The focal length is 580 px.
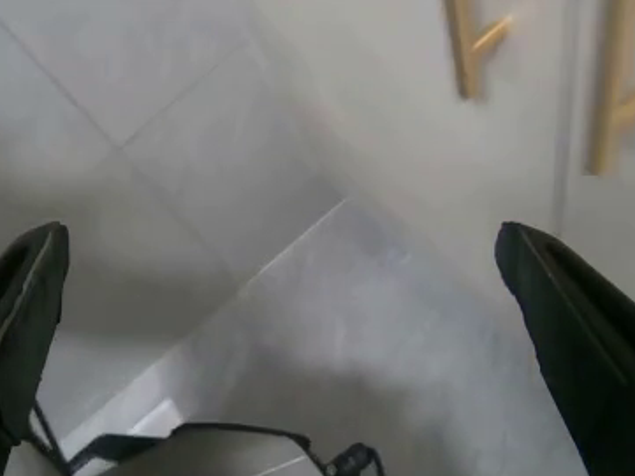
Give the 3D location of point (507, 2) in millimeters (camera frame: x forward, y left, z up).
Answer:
(285, -88, 111)

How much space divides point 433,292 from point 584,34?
0.657m

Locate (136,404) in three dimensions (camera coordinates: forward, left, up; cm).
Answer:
(96.7, 31.7, -29.3)

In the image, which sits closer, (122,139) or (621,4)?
(621,4)

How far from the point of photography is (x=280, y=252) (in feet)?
3.274

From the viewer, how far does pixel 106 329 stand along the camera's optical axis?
877 mm

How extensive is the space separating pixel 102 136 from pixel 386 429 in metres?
0.549

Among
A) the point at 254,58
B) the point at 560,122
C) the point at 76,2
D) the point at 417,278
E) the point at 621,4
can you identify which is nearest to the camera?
the point at 621,4

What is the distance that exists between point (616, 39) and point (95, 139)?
567 mm

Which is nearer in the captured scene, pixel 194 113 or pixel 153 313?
pixel 194 113

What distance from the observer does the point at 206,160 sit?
77.7 centimetres

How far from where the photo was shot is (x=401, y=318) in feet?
2.922

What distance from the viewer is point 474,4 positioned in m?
0.305

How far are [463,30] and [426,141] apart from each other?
200 millimetres

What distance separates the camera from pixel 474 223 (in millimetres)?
562

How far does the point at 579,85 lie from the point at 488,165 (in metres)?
0.151

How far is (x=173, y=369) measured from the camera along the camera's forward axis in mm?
974

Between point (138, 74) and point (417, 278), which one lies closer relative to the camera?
point (138, 74)

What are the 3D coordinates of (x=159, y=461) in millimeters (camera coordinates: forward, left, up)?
(657, 188, -266)

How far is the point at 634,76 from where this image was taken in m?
0.254

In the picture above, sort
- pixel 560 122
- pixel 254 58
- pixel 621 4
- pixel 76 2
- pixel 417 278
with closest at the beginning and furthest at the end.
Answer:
pixel 621 4, pixel 560 122, pixel 76 2, pixel 254 58, pixel 417 278

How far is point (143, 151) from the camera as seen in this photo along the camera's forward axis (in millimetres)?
710

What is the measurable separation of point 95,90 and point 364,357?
0.536m
